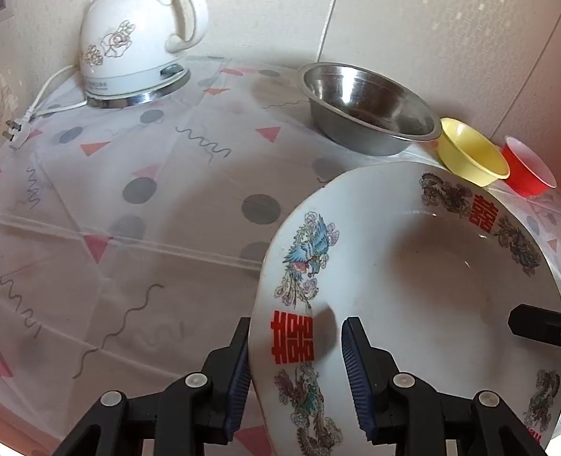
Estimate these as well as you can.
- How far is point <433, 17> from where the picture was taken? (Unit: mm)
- 318 mm
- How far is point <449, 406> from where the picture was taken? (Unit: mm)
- 61 mm
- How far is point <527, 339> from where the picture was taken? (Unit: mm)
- 123 mm
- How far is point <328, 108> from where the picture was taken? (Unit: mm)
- 246 mm
